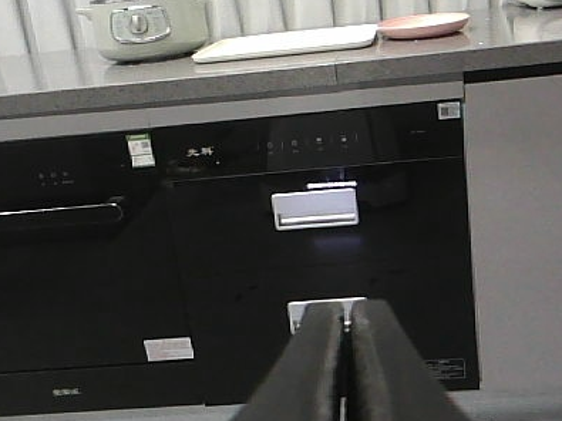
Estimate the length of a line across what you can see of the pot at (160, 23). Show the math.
Physical size ~ 23.8 cm
Opposite edges: (94, 33), (206, 17)
Size in pixels = sqrt((206 - 94)**2 + (33 - 17)**2) = 113 px
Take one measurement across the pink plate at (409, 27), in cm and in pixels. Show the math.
Physical size ~ 17.8 cm
Opposite edges: (379, 30), (467, 22)
Size in pixels = sqrt((467 - 379)**2 + (30 - 22)**2) = 88 px
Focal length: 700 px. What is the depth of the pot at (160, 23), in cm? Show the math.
Depth = focal length * physical size / size in pixels = 700 * 23.8 / 113 = 147.4 cm
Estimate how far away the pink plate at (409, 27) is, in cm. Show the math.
Depth = focal length * physical size / size in pixels = 700 * 17.8 / 88 = 141.6 cm
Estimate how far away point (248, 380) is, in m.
1.52
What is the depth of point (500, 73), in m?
1.26
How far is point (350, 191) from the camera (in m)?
1.36
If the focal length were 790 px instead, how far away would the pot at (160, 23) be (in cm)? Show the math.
Depth = focal length * physical size / size in pixels = 790 * 23.8 / 113 = 166.4 cm
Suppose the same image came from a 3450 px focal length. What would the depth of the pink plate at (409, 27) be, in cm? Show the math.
Depth = focal length * physical size / size in pixels = 3450 * 17.8 / 88 = 697.8 cm
